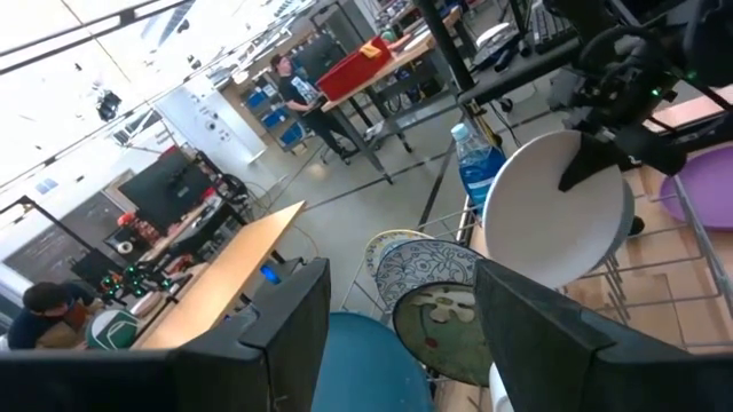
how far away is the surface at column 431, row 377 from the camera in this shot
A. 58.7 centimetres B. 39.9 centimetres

A

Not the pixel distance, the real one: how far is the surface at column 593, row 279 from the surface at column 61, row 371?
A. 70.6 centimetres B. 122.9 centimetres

A

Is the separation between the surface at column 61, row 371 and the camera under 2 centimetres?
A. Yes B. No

B

